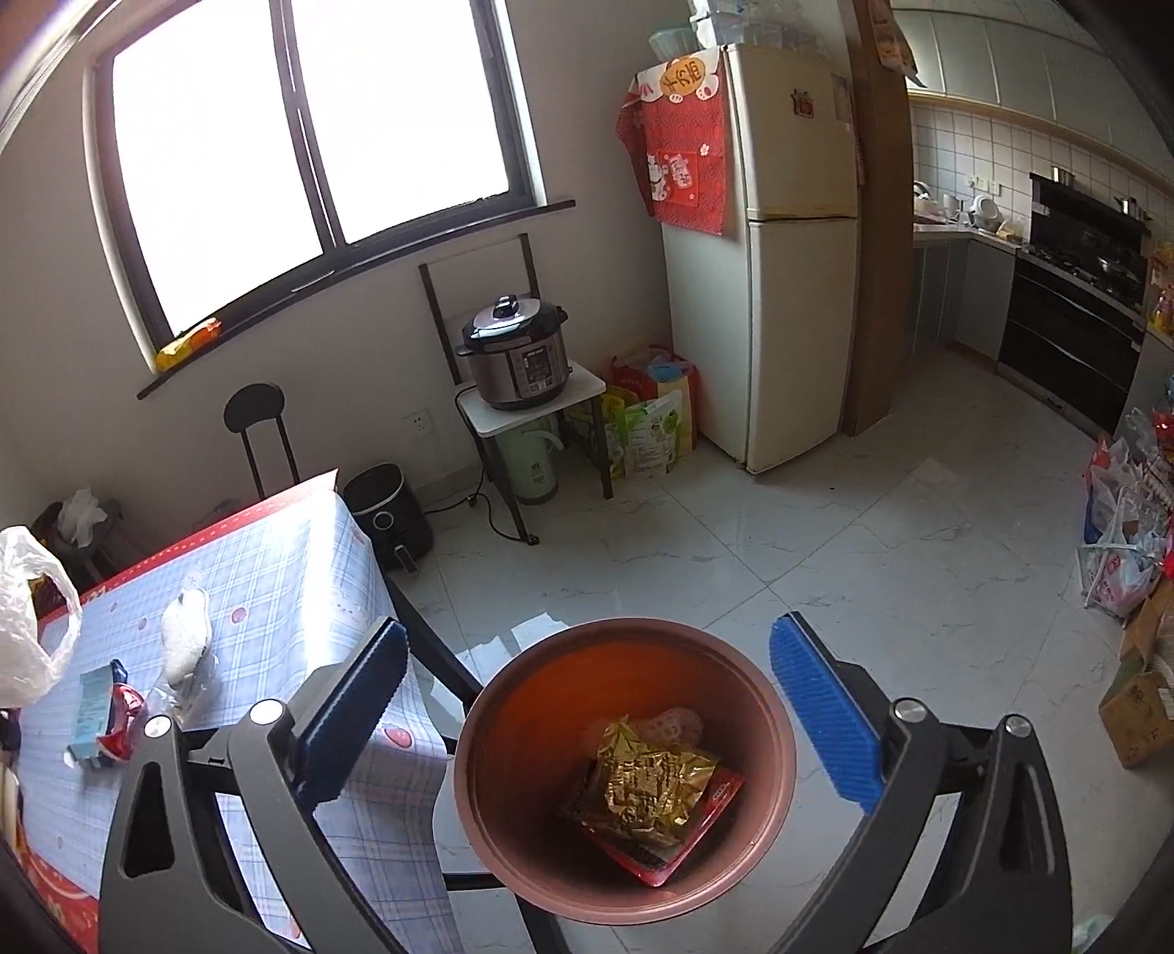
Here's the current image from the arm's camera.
Operator: Is the width of the pressure cooker shorter than 70 cm? Format: JSON
Robot: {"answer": true}
Operator: To get to the fridge located at x=764, y=296 in this view, which way must the pressure cooker slide, left or right? Format: JSON
Robot: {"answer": "right"}
